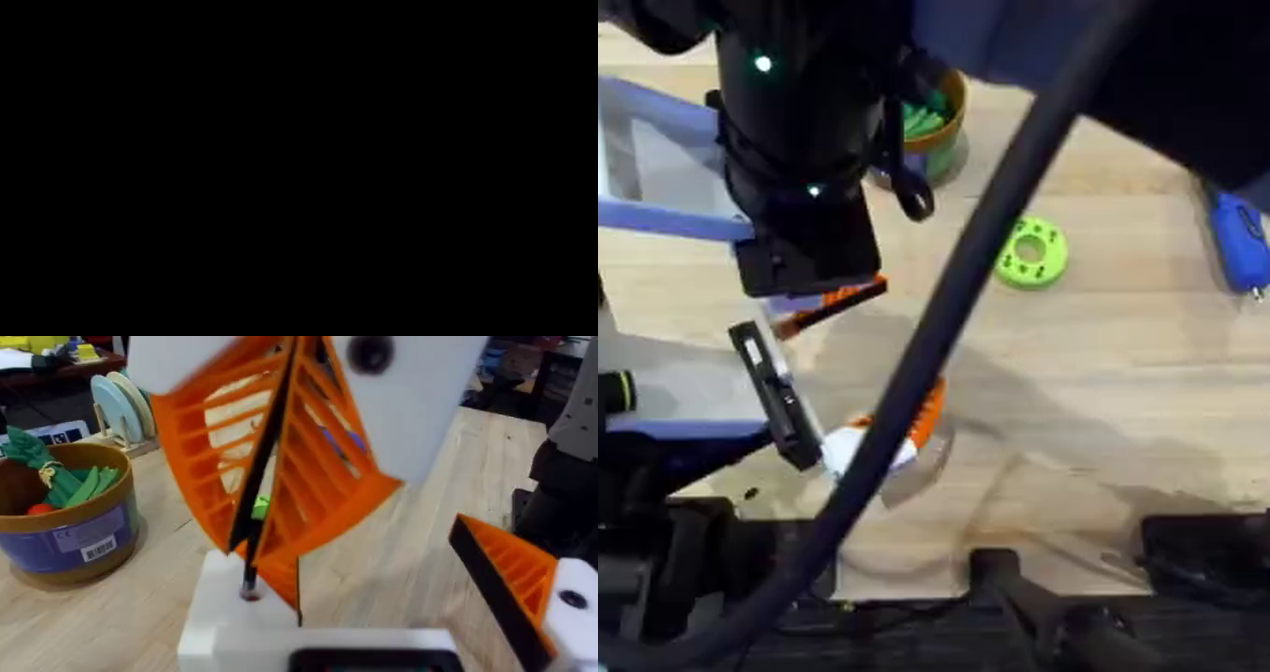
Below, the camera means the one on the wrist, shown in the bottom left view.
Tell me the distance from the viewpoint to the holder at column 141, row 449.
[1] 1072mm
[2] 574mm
[2]
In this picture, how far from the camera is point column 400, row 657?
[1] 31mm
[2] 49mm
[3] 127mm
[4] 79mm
[4]
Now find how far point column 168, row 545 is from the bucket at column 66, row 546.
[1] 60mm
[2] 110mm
[2]
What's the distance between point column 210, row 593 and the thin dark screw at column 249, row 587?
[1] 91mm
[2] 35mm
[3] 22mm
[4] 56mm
[3]
